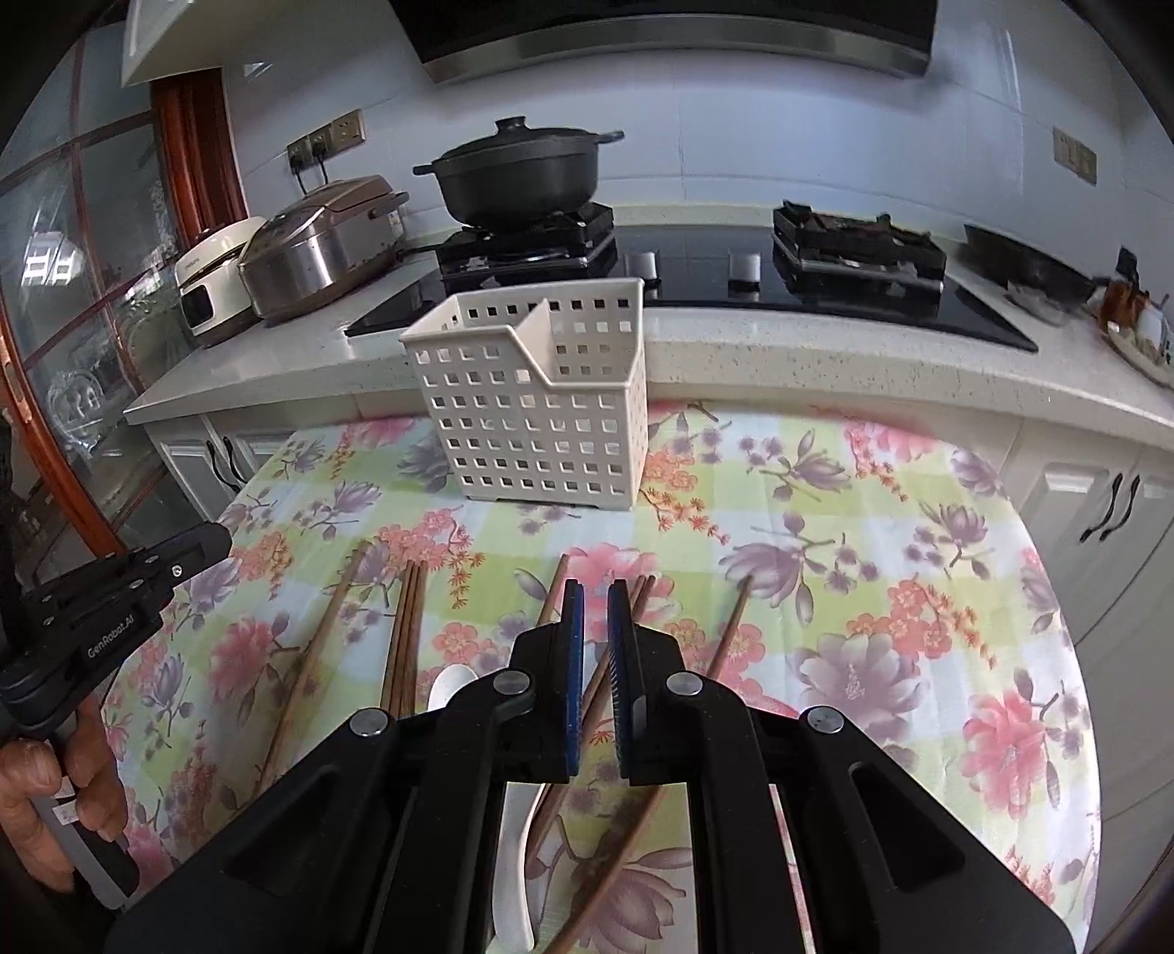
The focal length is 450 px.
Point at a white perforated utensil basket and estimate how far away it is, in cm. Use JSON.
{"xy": [532, 376], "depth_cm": 26.5}
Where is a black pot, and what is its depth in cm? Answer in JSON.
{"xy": [515, 177], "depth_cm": 45.0}
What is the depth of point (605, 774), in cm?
19.2
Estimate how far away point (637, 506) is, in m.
0.333
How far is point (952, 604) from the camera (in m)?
0.222
